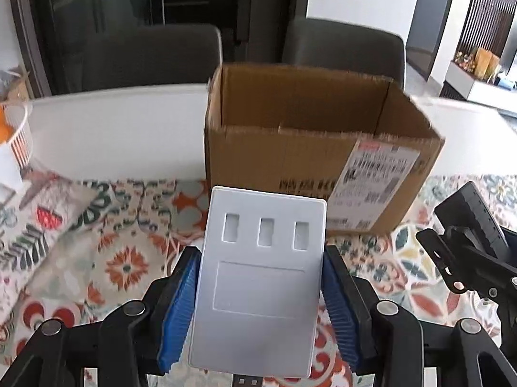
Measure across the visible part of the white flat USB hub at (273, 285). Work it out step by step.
Actual size: about 4.7 cm
Opposite edges: (198, 276), (320, 292)
Size in pixels = sqrt((320 - 198)^2 + (292 - 276)^2) = 123 px
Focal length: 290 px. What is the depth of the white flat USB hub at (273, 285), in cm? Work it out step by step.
Distance from the camera = focal length * actual size / size in pixels = 290 * 4.7 / 123 = 11.1 cm
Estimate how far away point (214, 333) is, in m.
0.100
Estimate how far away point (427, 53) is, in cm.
333.5
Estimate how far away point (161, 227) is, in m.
0.352
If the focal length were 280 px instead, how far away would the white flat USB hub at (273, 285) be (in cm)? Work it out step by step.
Distance from the camera = focal length * actual size / size in pixels = 280 * 4.7 / 123 = 10.7 cm
